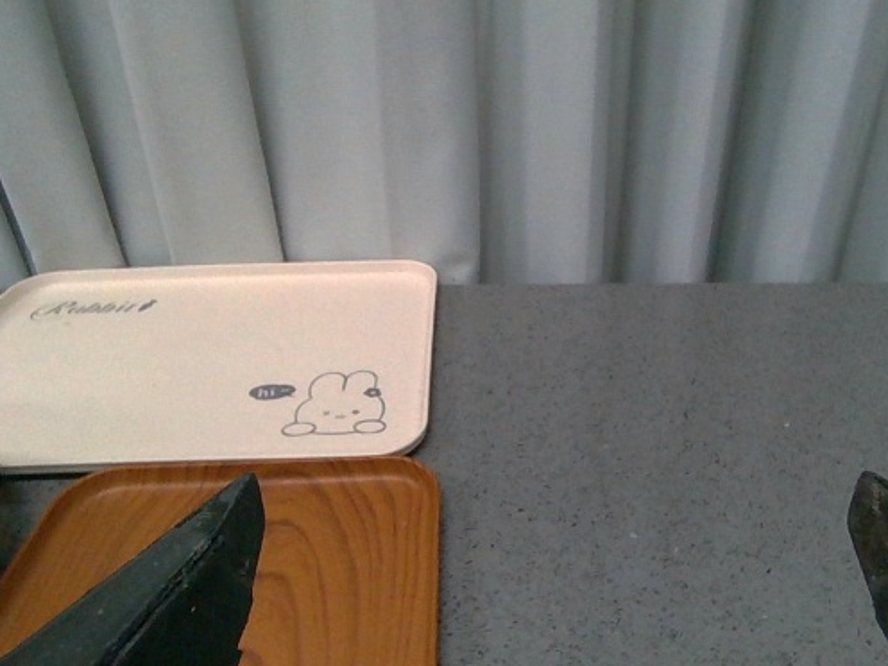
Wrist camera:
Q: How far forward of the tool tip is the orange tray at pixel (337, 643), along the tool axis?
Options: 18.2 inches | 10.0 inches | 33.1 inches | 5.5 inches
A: 5.5 inches
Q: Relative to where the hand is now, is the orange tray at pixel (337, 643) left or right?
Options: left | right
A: left
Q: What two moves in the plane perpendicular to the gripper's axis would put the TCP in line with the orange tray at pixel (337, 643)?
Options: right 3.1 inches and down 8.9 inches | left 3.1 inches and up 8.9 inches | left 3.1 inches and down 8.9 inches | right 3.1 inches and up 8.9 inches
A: left 3.1 inches and down 8.9 inches
